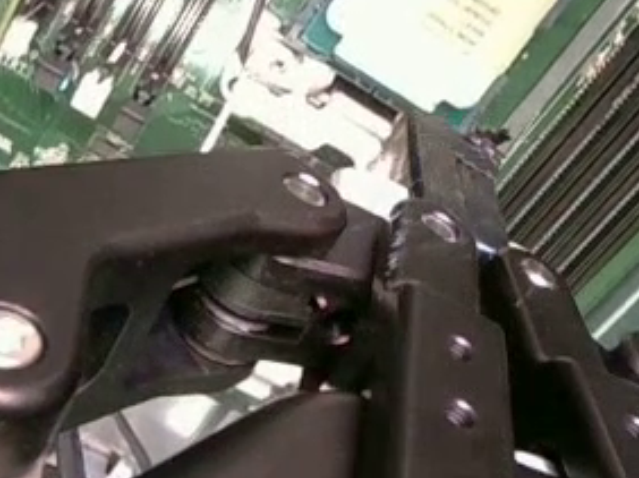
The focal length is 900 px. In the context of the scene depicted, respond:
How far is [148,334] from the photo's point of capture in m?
0.106

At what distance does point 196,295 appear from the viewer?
10.7 centimetres

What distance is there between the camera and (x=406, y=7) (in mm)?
204

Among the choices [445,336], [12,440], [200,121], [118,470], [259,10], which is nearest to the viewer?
[12,440]

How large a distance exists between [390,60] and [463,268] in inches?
4.20

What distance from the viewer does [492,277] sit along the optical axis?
0.130 metres

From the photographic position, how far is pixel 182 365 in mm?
107

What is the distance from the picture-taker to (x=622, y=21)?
0.210m

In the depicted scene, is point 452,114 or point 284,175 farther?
point 452,114

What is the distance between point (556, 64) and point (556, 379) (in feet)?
0.436

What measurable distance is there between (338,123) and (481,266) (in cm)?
9.5

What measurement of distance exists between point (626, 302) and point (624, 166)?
0.042 meters

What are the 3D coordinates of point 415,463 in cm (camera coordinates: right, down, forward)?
(0.8, 1.8, 7.3)

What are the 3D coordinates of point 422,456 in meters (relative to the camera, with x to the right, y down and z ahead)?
(0.009, 0.018, 0.074)

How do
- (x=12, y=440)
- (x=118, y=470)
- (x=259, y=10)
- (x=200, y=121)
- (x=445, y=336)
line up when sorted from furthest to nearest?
(x=118, y=470)
(x=200, y=121)
(x=259, y=10)
(x=445, y=336)
(x=12, y=440)

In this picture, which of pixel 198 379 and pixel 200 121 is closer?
pixel 198 379

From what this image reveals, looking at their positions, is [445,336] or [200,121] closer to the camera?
[445,336]

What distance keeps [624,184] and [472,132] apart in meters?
0.042

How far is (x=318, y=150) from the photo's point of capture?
223 mm

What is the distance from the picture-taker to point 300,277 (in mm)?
108

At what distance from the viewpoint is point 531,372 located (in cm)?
10.6

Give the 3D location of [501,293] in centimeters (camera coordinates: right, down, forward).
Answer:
(2.6, 0.8, 12.4)

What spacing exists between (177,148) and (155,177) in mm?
140
